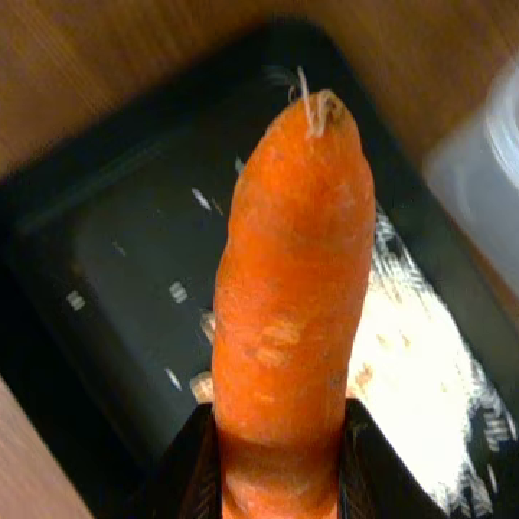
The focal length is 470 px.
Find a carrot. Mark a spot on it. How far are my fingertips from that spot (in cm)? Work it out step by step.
Where the fingertips would meet: at (281, 426), depth ≈ 9.5 cm
Carrot: at (294, 264), depth ≈ 7.3 cm
Forward = object depth - fingertip depth = 7.3 - 9.5 = -2.2 cm
Right of the fingertips ≈ 0.2 cm
Down from the fingertips ≈ -3.3 cm
Straight-line distance = sqrt(forward^2 + right^2 + down^2) = sqrt((-2.2)^2 + 0.2^2 + (-3.3)^2) = 4.0 cm
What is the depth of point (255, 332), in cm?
7.7
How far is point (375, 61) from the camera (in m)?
0.238
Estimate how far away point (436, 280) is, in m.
0.227
